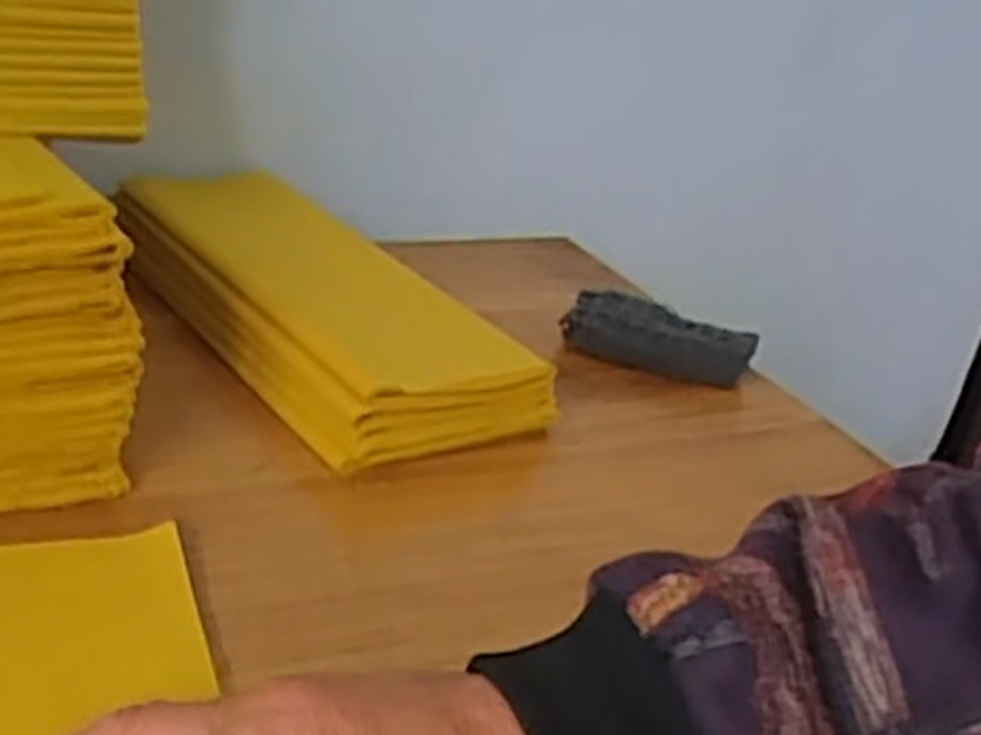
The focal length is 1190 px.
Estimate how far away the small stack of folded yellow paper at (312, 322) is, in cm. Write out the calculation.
Edge pixels: (127, 182), (509, 440)
Actual size ≈ 27.1 cm
Apparent size = sqrt((509 - 127)^2 + (440 - 182)^2) = 461 px
Depth = focal length * actual size / apparent size = 1190 * 27.1 / 461 = 70.0 cm
